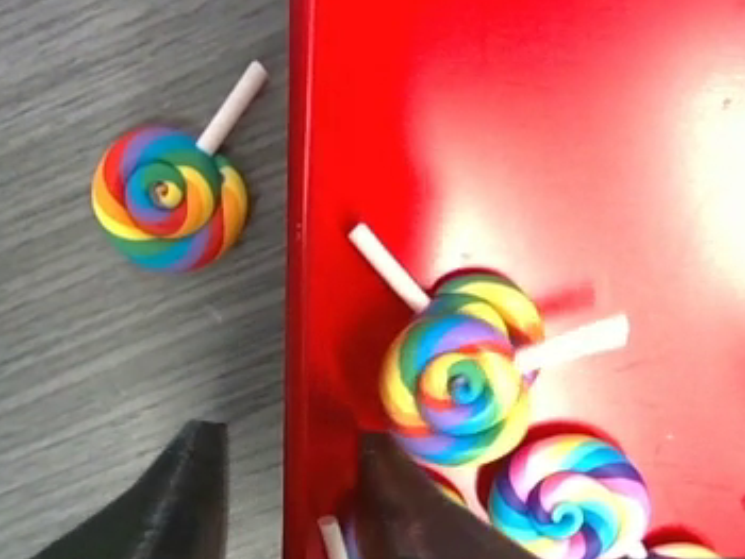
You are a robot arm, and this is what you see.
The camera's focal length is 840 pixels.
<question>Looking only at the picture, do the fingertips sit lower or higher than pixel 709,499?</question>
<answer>higher</answer>
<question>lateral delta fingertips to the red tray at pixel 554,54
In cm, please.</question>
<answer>right by 4.5 cm</answer>
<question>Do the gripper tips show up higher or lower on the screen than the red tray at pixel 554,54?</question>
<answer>lower</answer>
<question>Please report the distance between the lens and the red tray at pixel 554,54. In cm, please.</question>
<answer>13.8 cm</answer>
